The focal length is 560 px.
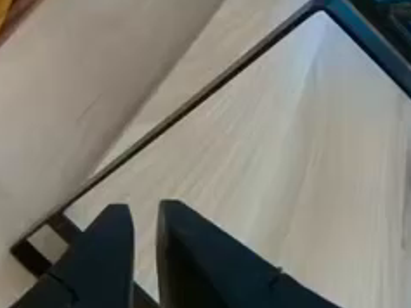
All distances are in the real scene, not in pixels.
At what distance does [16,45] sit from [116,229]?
25.7 cm

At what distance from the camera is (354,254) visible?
379 millimetres

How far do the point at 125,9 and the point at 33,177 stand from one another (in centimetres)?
17.9

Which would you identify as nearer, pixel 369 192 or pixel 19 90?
pixel 19 90

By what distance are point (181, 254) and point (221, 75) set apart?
29.7 cm

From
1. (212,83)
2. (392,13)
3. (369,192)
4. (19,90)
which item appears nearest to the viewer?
(19,90)

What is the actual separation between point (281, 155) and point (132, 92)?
10.4 cm

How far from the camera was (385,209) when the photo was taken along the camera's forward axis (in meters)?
0.443

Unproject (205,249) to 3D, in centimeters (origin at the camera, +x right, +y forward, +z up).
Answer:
(0.0, 8.4, -1.4)

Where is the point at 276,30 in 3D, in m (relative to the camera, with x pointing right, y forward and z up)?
(0.053, 0.459, 0.098)

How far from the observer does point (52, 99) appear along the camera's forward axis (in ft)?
1.039

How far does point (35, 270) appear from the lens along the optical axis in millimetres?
257

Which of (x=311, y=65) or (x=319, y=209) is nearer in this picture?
(x=319, y=209)

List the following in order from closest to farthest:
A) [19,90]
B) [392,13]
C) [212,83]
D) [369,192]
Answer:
[19,90]
[212,83]
[369,192]
[392,13]

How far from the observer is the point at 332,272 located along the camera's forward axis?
347mm

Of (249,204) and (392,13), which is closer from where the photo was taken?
(249,204)

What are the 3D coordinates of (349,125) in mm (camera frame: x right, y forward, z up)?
(107, 470, 23)

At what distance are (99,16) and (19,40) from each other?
0.267ft

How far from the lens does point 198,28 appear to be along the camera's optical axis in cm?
47.0

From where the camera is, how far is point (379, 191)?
1.471 ft

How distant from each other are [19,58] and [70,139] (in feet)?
0.188

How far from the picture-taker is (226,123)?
0.352m

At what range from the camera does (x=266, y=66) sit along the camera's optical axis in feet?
1.401
